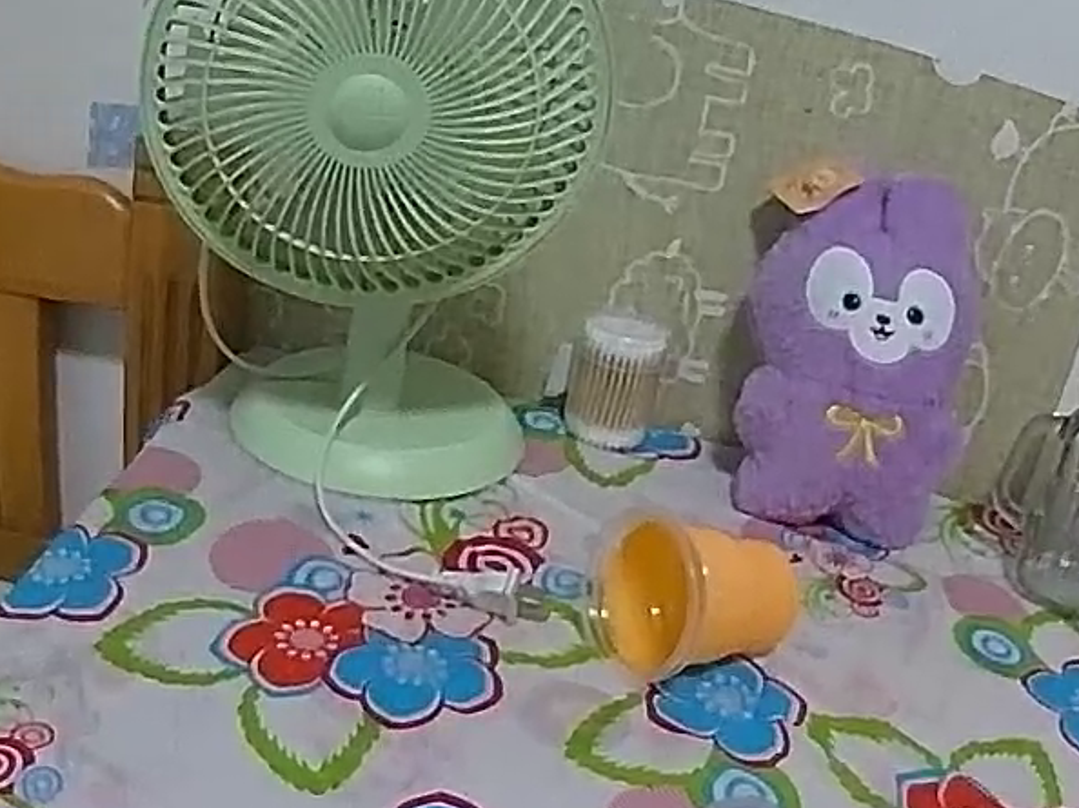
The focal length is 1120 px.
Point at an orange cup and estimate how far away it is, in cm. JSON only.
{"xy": [700, 592], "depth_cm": 46.5}
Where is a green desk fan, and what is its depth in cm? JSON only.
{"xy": [376, 162], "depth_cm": 47.3}
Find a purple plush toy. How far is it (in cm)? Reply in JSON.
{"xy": [863, 362], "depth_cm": 62.0}
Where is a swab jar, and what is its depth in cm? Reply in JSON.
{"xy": [618, 380], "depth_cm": 69.2}
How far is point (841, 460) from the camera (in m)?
0.634
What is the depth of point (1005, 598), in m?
0.637
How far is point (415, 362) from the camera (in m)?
0.718
